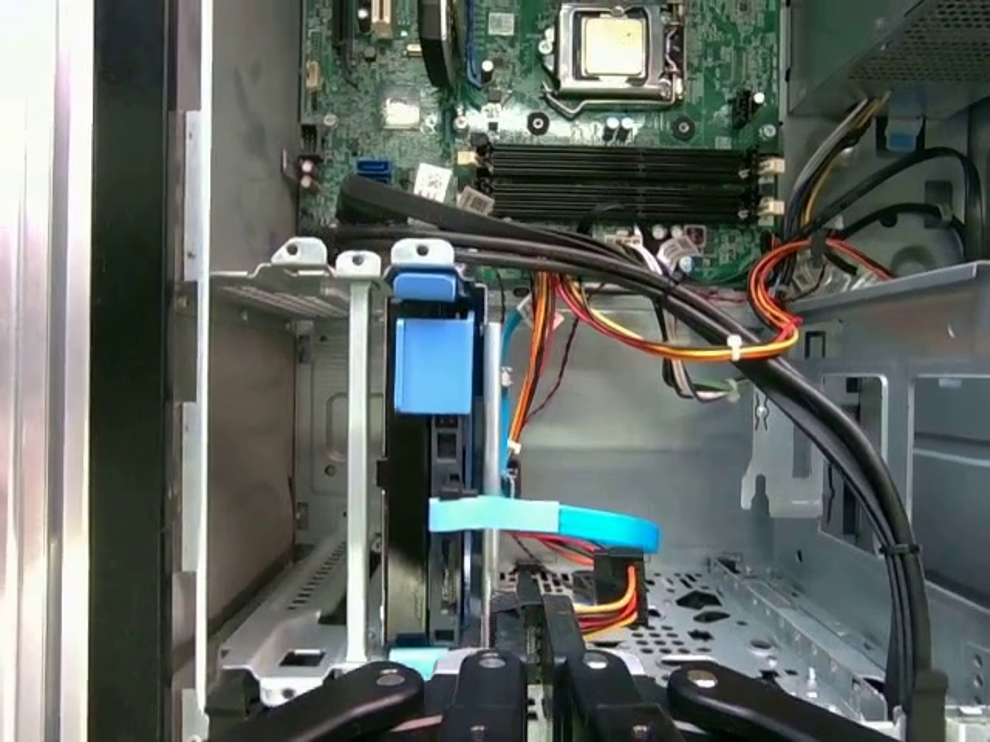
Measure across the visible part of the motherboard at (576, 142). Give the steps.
True size: about 24.3 cm
Edges: (300, 142), (780, 142)
Size in pixels = 780 - 300 = 480 px
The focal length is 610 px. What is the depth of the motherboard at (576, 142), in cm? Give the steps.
Depth = focal length * true size / size in pixels = 610 * 24.3 / 480 = 30.9 cm
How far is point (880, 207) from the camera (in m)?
0.323
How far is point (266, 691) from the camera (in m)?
0.168
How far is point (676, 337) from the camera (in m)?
0.263
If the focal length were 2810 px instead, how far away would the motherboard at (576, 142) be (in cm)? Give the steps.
Depth = focal length * true size / size in pixels = 2810 * 24.3 / 480 = 142.3 cm
